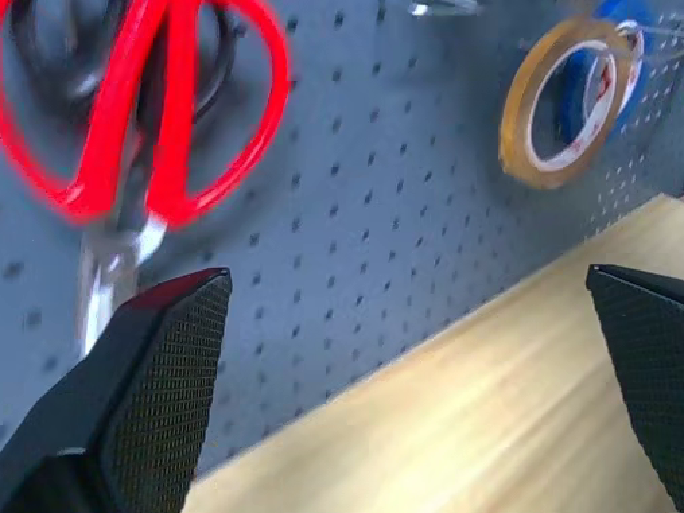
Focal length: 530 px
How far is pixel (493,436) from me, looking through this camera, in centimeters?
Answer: 34.6 cm
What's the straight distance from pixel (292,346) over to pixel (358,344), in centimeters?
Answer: 5.8 cm
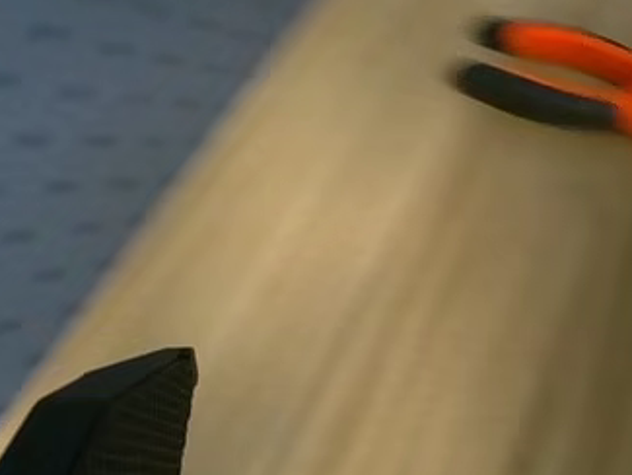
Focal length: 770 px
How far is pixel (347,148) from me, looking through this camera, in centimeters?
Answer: 34.9 cm
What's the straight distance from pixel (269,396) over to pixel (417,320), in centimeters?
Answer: 6.4 cm
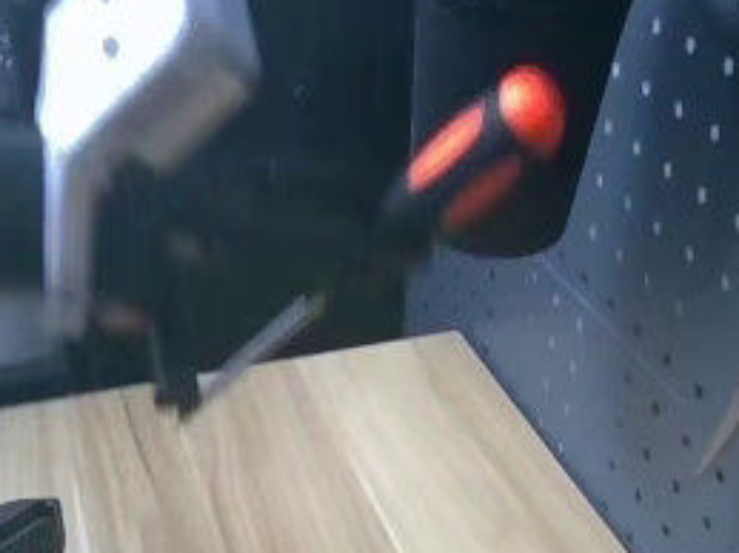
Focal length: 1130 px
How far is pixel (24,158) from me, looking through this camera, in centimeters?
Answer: 29.4 cm
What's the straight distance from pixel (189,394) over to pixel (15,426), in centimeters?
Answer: 30.0 cm
